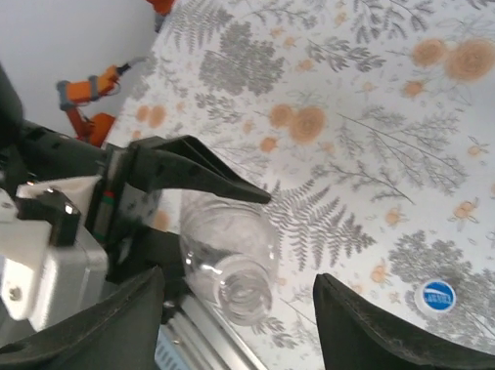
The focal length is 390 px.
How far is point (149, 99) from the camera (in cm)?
64.8
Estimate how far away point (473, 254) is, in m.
0.336
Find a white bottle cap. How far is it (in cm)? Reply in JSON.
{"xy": [434, 297], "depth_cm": 34.6}
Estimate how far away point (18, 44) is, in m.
0.588
